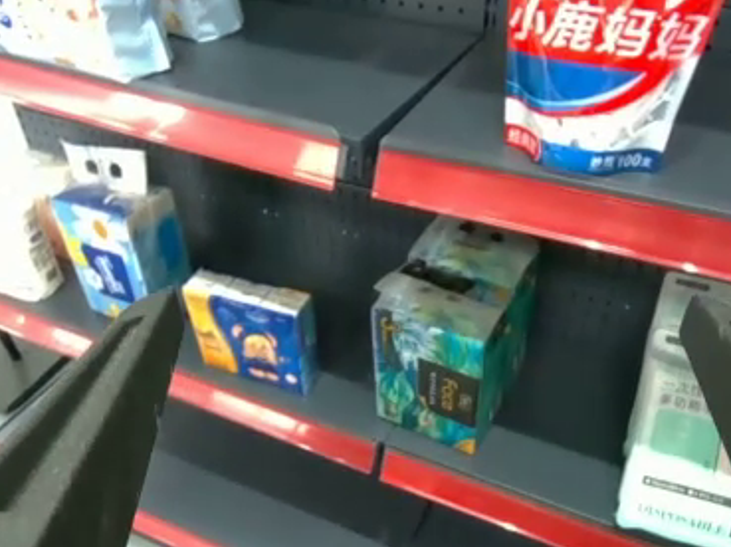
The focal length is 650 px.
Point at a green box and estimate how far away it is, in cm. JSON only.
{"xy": [446, 333], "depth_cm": 65.8}
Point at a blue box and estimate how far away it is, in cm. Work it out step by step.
Location: (111, 244)
Edge pixels: (70, 260), (177, 214)
Size in pixels = √((177 - 70)² + (260 - 214)²) = 116 px
True size ≈ 16.1 cm
Depth = focal length · true size / size in pixels = 650 · 16.1 / 116 = 90.2 cm
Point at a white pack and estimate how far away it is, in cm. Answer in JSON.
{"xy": [696, 433], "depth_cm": 69.7}
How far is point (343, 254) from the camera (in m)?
0.982
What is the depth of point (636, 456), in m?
0.700
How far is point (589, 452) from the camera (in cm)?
77.4
